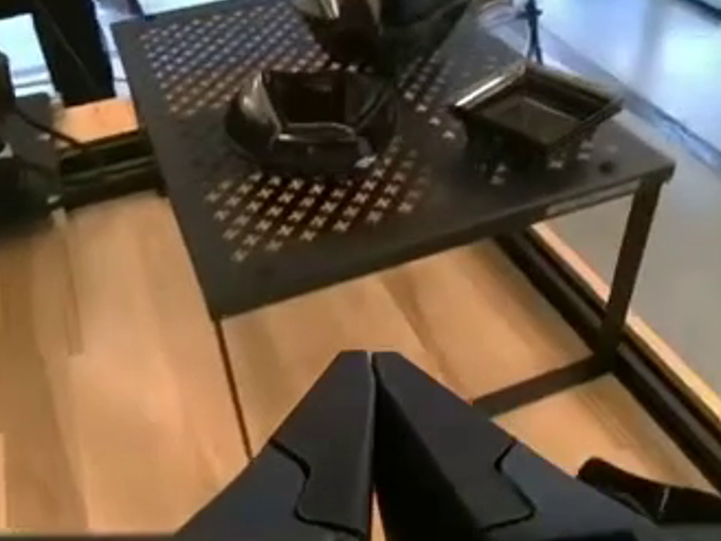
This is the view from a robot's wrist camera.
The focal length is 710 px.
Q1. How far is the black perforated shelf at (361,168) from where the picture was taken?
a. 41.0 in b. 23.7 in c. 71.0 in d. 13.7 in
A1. d.

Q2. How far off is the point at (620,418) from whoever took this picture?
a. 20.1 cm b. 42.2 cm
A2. b.

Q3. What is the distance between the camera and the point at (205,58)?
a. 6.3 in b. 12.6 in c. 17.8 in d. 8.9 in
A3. c.

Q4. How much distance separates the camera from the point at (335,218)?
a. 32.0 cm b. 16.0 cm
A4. a.

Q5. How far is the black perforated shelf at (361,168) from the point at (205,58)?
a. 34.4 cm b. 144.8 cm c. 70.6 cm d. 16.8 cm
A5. d.

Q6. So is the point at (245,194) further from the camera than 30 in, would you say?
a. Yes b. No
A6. b.

